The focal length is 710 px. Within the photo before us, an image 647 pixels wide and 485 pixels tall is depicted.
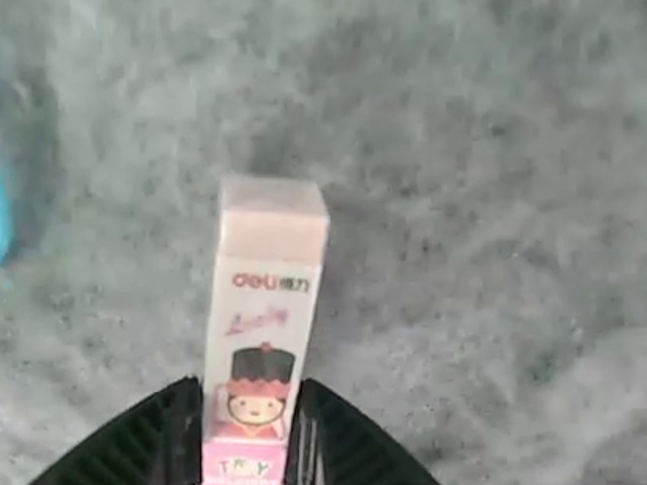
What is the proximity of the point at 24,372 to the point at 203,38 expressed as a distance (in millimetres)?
77

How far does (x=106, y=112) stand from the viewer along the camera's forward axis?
0.381 ft

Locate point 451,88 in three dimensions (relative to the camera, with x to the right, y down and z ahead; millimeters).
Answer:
(20, -24, 117)

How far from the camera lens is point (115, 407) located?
0.471ft

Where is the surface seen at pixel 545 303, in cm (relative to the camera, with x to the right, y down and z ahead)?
(4.1, 1.1, 13.5)

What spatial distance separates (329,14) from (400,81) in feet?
0.05

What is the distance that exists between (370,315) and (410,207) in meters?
0.02

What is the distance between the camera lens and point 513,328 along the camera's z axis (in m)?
0.14

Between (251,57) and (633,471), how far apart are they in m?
0.12

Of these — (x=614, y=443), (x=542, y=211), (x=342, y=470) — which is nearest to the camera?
(x=342, y=470)

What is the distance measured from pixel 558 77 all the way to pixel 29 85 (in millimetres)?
84

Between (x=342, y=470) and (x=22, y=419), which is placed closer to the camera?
(x=342, y=470)

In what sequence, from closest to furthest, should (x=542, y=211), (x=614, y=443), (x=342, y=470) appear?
(x=342, y=470) → (x=542, y=211) → (x=614, y=443)

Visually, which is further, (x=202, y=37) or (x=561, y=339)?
(x=561, y=339)

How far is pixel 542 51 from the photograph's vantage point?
0.376ft

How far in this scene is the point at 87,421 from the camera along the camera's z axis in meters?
0.14

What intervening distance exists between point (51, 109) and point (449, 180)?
67mm

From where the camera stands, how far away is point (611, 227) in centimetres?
12.8

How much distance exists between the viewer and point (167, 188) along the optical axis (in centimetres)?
12.2

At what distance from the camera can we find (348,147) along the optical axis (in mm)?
120

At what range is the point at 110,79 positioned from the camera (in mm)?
114

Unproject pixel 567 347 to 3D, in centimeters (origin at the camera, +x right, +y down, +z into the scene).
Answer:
(4.7, 2.0, 14.0)
